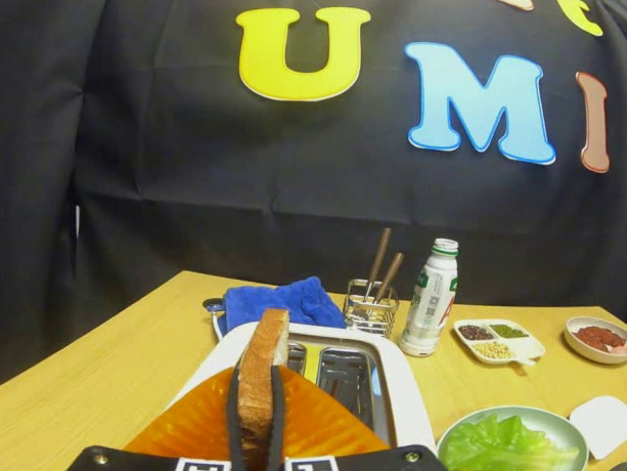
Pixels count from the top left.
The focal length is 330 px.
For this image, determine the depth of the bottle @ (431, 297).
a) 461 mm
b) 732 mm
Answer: a)
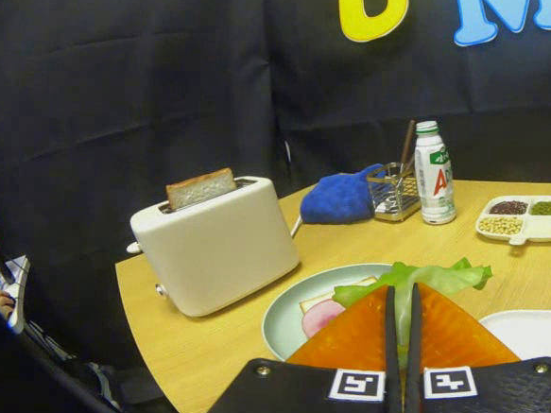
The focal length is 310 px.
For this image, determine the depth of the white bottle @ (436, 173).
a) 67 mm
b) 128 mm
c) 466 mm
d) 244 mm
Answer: c)
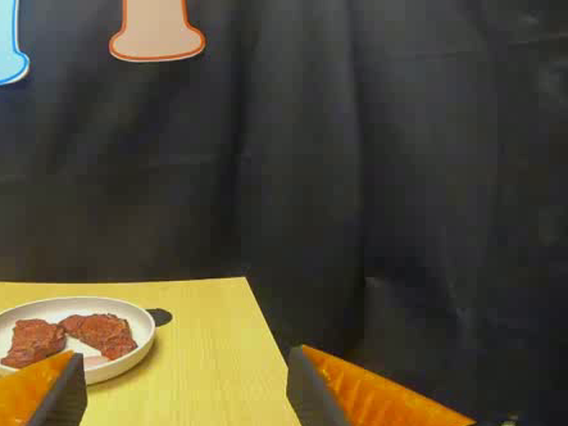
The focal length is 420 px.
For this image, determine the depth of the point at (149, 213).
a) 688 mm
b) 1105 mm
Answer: a)
